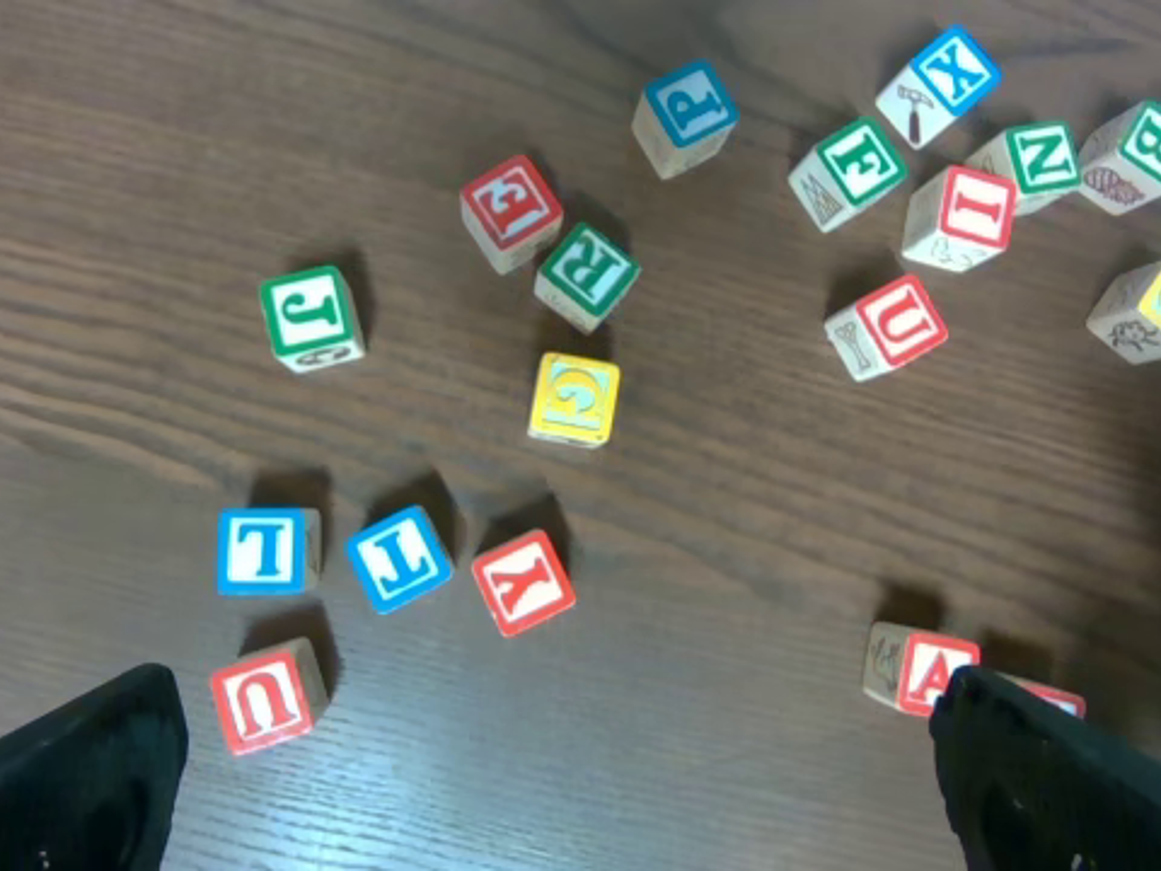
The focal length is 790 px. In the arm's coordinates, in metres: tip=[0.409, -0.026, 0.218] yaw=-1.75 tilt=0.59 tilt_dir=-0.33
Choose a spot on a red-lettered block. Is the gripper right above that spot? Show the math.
Red-lettered block: pixel (523, 579)
Where the gripper would land: (495, 594)
Gap right in the image: about 0.010 m
Gap up in the image: about 0.006 m
Image right, in the arm's axes = (cos(yaw), sin(yaw)) = (cos(-1.75), sin(-1.75)) = (-0.178, -0.984)
Image up, in the arm's axes = (-sin(yaw), cos(yaw)) = (0.984, -0.178)
Move = gap right * image right + gap up * image up = 0.010 * (-0.178, -0.984) + 0.006 * (0.984, -0.178) = (0.004, -0.011) m
Goal = tip + move = (0.409, -0.026) + (0.004, -0.011) = (0.413, -0.037) m
Length of the move = sqrt(0.004^2 + (-0.011)^2) = 0.012 m
Lined up (within 0.02 m)? 0.012 < 0.02, so yes
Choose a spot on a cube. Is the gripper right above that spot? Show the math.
Cube: pixel (850, 170)
Where the gripper would land: (495, 594)
Gap right in the image: about 0.138 m
Gap up in the image: about 0.166 m
Image right, in the arm's axes = (cos(yaw), sin(yaw)) = (cos(-1.75), sin(-1.75)) = (-0.178, -0.984)
Image up, in the arm's axes = (-sin(yaw), cos(yaw)) = (0.984, -0.178)
Move = gap right * image right + gap up * image up = 0.138 * (-0.178, -0.984) + 0.166 * (0.984, -0.178) = (0.139, -0.165) m
Goal = tip + move = (0.409, -0.026) + (0.139, -0.165) = (0.548, -0.191) m
Length of the move = sqrt(0.139^2 + (-0.165)^2) = 0.216 m
Lined up (within 0.02 m)? 0.216 >= 0.02, so no
